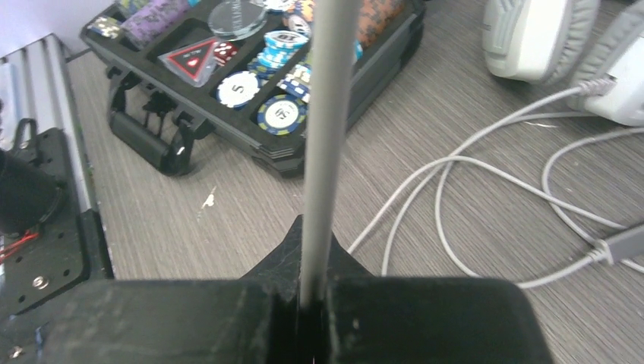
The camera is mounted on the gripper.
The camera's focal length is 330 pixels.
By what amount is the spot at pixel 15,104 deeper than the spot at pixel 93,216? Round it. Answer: 0.10m
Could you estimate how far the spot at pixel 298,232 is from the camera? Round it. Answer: 0.12m
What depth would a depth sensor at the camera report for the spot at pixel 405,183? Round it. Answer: 0.27m
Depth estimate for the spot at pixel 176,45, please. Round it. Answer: 0.35m
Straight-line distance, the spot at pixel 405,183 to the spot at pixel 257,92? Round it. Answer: 0.15m
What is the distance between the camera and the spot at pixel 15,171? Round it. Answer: 0.28m
